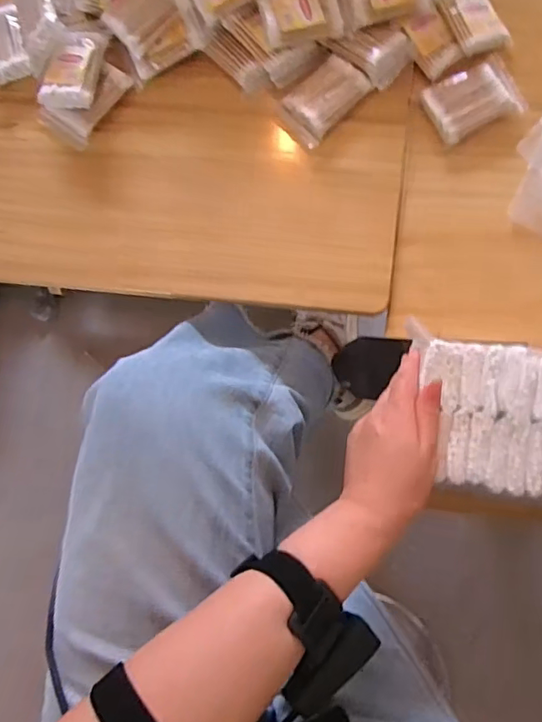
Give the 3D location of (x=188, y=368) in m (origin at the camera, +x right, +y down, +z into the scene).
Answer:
(-0.064, 0.005, 0.460)

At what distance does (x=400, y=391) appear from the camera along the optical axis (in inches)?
16.81

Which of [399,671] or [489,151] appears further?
[489,151]

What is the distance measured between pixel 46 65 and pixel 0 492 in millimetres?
1024

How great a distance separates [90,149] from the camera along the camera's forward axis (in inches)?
23.27

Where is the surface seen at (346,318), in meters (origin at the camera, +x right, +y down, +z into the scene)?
(0.124, -0.069, 0.868)

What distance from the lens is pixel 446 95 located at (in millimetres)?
516

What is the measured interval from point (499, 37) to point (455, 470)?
43.0cm

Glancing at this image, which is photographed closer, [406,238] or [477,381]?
[477,381]

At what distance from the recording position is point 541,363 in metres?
0.415

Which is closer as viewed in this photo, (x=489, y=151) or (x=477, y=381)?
(x=477, y=381)

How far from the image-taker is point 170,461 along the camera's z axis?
41.8 centimetres

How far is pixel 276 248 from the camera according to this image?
552mm

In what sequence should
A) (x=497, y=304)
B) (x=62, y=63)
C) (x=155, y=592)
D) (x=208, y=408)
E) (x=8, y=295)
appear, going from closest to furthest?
(x=155, y=592), (x=208, y=408), (x=497, y=304), (x=62, y=63), (x=8, y=295)

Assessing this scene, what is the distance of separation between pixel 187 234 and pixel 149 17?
0.210m

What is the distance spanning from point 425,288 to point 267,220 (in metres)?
0.172

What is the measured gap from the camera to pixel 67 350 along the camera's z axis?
1205 mm

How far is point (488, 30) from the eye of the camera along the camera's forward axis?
515mm

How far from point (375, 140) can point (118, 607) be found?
1.510 feet

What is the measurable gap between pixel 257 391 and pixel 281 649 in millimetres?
208

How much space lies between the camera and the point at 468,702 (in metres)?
0.942

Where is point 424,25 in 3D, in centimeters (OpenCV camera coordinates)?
(15.3, -33.4, 52.8)

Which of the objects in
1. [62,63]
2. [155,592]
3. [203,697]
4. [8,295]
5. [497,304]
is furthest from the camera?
[8,295]
